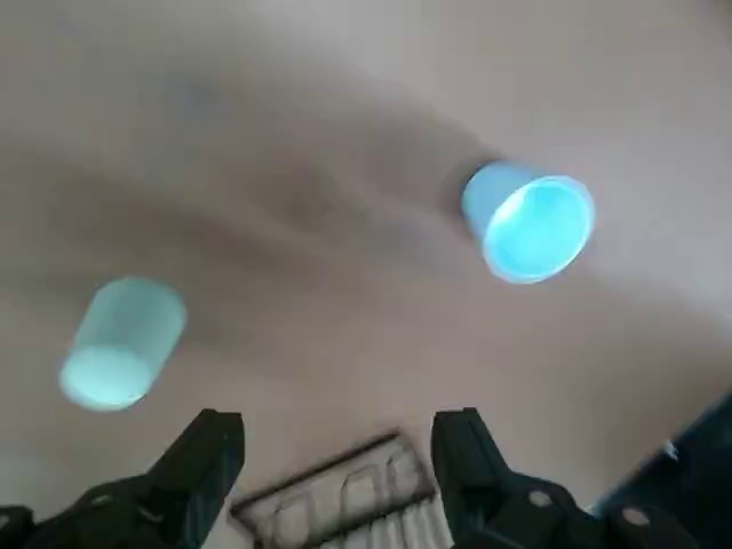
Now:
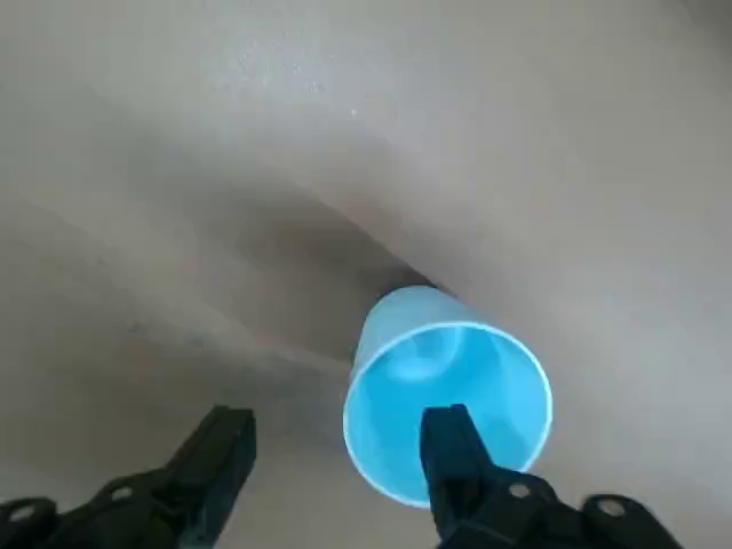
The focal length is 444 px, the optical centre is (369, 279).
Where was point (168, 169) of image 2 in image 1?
[347, 104]
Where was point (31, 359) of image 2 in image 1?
[262, 238]
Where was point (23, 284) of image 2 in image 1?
[257, 190]
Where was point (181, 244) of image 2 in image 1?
[355, 153]
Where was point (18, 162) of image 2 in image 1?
[253, 110]
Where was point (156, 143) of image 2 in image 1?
[339, 88]
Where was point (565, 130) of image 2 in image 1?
[596, 51]
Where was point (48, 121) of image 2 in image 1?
[271, 81]
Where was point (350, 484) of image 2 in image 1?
[455, 296]
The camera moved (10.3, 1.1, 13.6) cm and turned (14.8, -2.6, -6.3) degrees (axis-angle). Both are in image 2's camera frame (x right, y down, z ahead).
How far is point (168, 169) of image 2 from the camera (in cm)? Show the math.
Match in image 1: (347, 104)
Lens distortion: small
Without the rotation = (347, 104) rotated by (-14.8, 2.6, 6.3) degrees = (380, 226)
Parallax in x = 380 − 168 = 212 px
Pixels from centre = 380 − 369 = 11 px
Depth = (focal length × move right − pixels from centre × move ahead) / parallax = (444 × 10.3 − 11 × 13.6) / 212 = (4573.2 − 149.6) / 212 = 4423.6 / 212 = 20.9 cm
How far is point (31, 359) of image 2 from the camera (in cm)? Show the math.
Match in image 1: (262, 238)
Lens distortion: small
Without the rotation = (262, 238) rotated by (-14.8, 2.6, 6.3) degrees = (281, 343)
Parallax in x = 281 − 31 = 250 px
Pixels from centre = 281 − 369 = -88 px
Depth = (focal length × move right − pixels from centre × move ahead) / parallax = (444 × 10.3 − (-88) × 13.6) / 250 = (4573.2 − (-1196.8)) / 250 = 5770 / 250 = 23.1 cm
